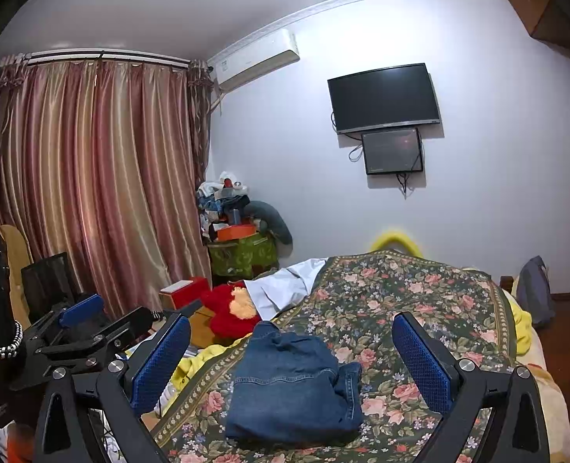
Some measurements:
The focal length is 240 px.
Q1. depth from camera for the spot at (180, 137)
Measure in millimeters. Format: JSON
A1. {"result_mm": 1924}

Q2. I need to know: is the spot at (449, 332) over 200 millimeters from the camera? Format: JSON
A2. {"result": true}

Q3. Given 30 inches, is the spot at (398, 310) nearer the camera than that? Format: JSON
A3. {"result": true}

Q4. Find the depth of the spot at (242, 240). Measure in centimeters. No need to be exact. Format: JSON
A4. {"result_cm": 178}

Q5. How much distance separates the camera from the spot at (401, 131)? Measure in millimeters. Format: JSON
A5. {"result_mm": 1324}

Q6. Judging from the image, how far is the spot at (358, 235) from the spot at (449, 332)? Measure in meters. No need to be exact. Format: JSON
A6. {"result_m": 1.34}

